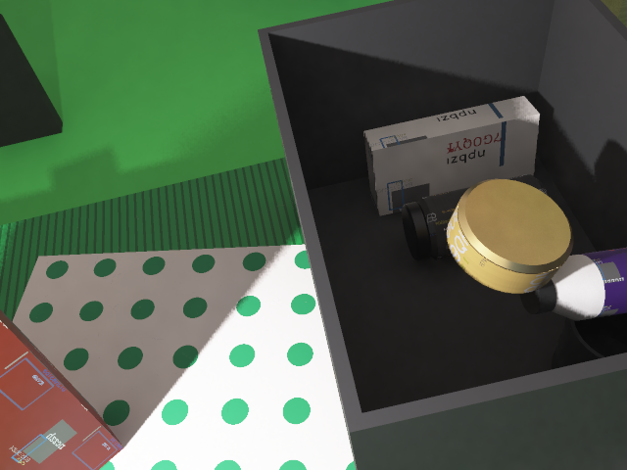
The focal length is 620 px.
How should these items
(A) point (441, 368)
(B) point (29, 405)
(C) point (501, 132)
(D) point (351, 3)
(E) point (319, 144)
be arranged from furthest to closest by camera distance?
(D) point (351, 3)
(E) point (319, 144)
(C) point (501, 132)
(A) point (441, 368)
(B) point (29, 405)

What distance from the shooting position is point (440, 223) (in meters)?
0.612

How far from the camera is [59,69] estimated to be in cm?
210.9

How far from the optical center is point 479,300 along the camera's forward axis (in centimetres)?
62.1

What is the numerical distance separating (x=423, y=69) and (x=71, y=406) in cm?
45.9

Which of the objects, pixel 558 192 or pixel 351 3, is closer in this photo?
pixel 558 192

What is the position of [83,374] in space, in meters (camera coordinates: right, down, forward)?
(-0.232, 0.141, 0.627)

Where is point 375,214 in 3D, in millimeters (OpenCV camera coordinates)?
(71, -23, 709)

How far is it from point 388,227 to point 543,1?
27.5 cm

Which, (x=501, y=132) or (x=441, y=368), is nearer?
(x=441, y=368)

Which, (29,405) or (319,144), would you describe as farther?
(319,144)

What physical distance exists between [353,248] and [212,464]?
10.46 inches

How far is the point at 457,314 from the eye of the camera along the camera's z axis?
614mm

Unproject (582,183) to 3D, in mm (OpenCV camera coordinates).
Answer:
(276, -53, 638)

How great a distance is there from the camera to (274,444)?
55.7 cm

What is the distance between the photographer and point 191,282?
0.684 metres

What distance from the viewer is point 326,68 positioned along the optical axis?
2.040ft

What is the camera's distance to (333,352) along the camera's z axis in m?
0.361

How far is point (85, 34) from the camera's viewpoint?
87.74 inches

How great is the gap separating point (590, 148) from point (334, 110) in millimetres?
258

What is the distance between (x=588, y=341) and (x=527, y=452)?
0.680 feet

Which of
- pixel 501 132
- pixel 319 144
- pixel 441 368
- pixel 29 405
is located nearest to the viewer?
pixel 29 405

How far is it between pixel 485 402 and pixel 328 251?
14.45 inches
